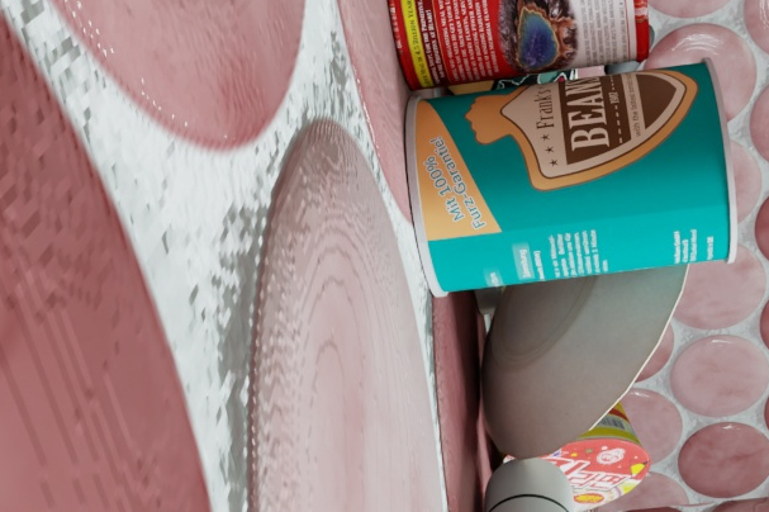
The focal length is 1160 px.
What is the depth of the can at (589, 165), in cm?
56.6
